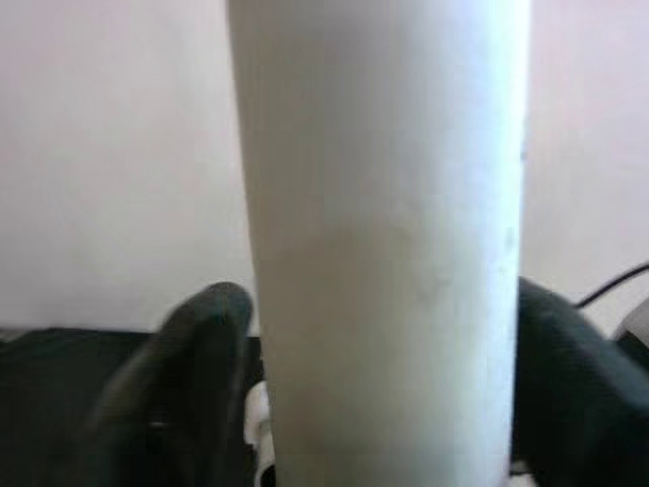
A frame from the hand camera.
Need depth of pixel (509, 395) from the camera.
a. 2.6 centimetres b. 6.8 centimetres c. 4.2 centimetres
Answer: b. 6.8 centimetres
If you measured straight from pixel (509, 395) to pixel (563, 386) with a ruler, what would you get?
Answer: 0.8 centimetres.
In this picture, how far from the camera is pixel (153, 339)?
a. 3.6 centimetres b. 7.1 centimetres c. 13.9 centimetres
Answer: b. 7.1 centimetres
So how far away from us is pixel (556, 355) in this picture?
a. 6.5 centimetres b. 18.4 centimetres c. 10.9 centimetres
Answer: a. 6.5 centimetres
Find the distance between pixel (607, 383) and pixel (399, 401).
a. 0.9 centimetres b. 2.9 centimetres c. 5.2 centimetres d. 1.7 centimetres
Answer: b. 2.9 centimetres
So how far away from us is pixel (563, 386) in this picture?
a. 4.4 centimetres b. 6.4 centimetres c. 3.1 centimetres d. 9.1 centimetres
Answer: b. 6.4 centimetres
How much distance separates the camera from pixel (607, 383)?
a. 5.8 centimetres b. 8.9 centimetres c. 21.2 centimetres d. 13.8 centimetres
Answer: a. 5.8 centimetres
